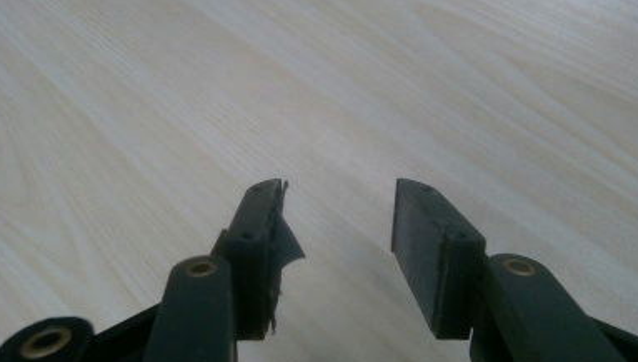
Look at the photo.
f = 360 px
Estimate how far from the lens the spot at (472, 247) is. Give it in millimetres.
72 mm

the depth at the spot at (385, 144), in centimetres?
15.9 cm

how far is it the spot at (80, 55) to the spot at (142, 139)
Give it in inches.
2.8 in

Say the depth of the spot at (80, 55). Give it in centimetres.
19.6 cm

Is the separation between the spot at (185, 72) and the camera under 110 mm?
no

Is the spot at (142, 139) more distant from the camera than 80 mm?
yes

